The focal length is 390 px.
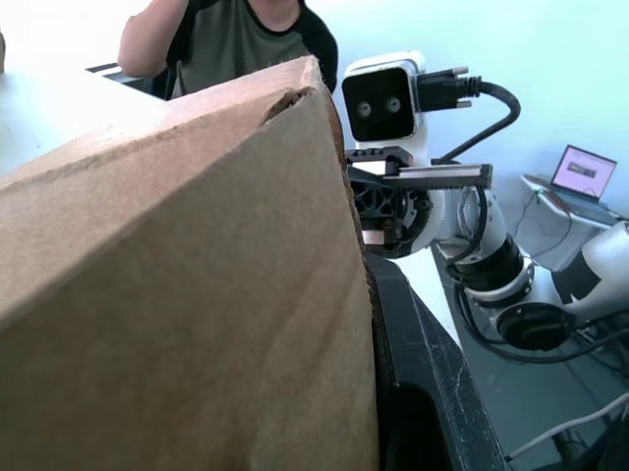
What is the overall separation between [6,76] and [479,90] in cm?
80.5

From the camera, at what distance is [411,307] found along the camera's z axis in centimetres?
6.9

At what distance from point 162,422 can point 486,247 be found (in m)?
0.324

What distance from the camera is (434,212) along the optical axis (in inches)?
9.31

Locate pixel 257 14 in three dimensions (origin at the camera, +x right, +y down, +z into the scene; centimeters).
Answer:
(-13.6, -51.8, 89.7)

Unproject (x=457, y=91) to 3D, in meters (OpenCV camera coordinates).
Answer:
(0.076, -0.077, 0.205)

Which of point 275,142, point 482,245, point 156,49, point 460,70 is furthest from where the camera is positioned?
point 156,49

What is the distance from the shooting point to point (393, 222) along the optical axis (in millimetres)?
206

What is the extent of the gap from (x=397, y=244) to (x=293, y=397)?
16.8 cm

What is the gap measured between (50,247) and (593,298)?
404mm

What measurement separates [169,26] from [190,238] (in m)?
1.012

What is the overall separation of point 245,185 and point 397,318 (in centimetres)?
3.6

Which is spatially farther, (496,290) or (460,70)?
(496,290)

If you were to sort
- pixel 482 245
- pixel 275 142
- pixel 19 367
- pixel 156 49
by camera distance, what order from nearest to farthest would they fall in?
pixel 19 367
pixel 275 142
pixel 482 245
pixel 156 49

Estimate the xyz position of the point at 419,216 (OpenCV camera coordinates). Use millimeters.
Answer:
(61, -11, 228)

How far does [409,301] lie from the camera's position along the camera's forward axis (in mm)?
71

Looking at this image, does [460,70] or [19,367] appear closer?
[19,367]

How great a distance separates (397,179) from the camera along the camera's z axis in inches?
7.89

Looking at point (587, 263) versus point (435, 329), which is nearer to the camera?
point (435, 329)

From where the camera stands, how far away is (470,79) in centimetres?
20.7

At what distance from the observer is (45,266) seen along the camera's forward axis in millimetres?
41

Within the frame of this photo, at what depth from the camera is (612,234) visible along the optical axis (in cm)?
33.2

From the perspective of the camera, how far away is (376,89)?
0.218 metres
